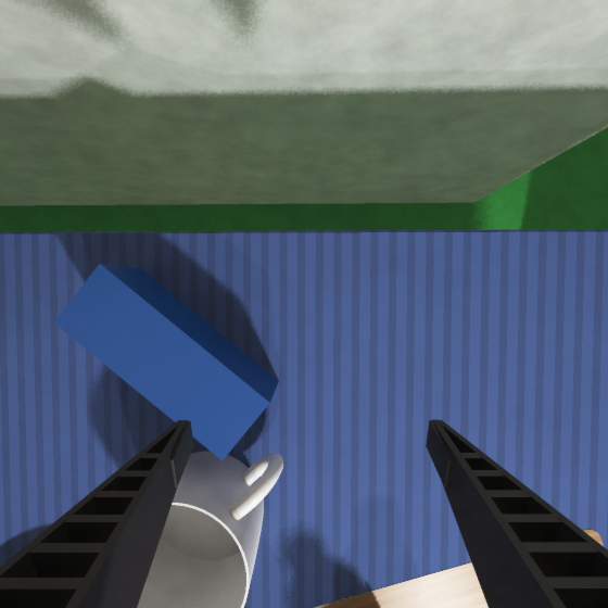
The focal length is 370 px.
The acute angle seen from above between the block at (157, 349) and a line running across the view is 39°.
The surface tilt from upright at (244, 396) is 90°.
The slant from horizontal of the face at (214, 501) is 90°.
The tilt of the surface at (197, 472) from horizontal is 89°.
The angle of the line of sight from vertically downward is 3°.
